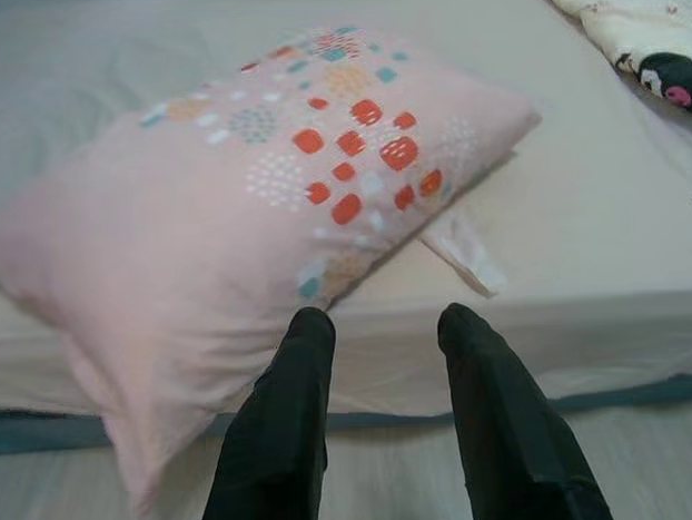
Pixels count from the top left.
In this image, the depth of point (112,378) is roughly 40.0 cm.
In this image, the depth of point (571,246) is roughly 56.4 cm.
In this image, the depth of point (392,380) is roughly 60.5 cm.
